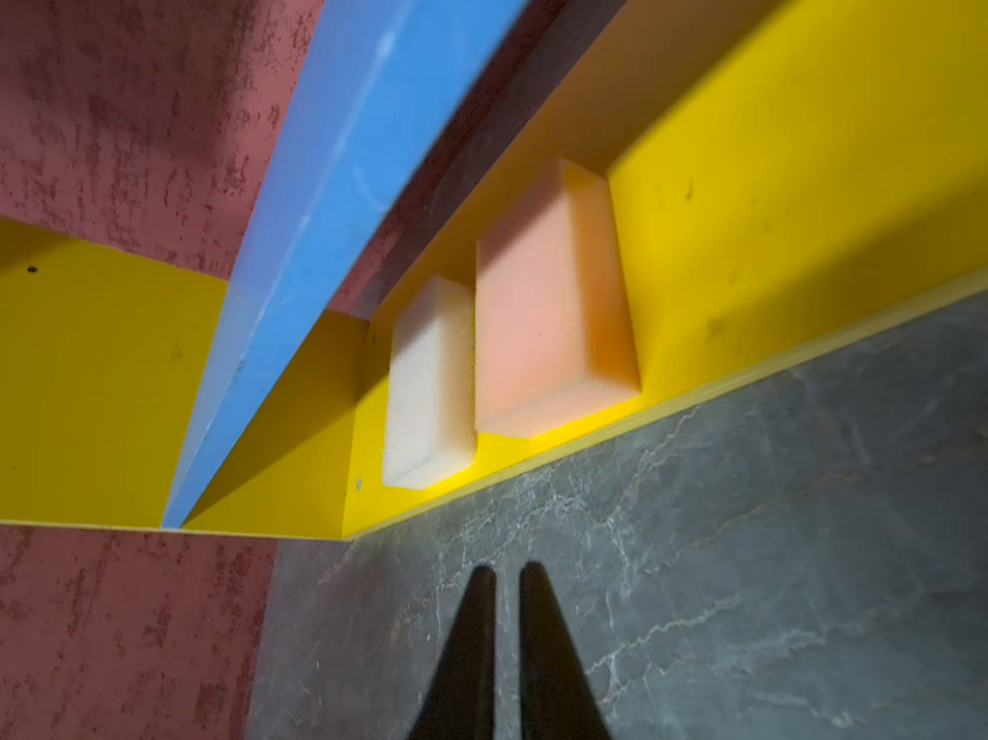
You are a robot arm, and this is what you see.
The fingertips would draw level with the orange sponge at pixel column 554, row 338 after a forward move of 9.9 cm.
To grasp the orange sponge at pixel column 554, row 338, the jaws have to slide right.
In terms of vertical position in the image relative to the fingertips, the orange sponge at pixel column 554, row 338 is further up.
